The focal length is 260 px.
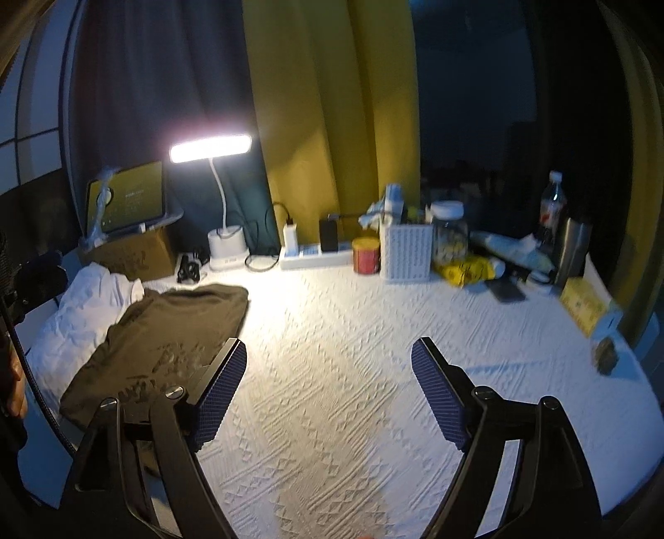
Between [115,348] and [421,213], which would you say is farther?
[421,213]

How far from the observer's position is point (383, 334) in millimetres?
360

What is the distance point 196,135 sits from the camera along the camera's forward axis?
0.451 metres

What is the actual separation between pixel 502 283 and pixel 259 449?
1.590 ft

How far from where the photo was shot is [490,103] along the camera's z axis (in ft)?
1.732

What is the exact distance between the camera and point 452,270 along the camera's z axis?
1.448 ft

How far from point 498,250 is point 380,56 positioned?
419 mm

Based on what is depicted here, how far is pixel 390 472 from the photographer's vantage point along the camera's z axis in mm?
181

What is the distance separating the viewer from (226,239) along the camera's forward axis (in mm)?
580

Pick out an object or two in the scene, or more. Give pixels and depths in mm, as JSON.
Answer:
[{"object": "t-shirt", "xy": [166, 344], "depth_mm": 330}]

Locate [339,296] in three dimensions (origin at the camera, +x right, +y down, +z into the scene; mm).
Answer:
(20, 44, 459)

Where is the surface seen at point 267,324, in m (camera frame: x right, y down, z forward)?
(-0.097, 0.085, 0.400)

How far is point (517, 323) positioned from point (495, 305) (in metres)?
0.058

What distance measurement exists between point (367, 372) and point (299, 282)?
257mm

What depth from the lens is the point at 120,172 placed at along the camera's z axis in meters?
0.461

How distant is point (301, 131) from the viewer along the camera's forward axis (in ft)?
1.470

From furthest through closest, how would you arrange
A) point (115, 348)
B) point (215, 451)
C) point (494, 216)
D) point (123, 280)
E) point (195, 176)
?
point (494, 216)
point (195, 176)
point (123, 280)
point (115, 348)
point (215, 451)

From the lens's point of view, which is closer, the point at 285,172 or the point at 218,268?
the point at 285,172
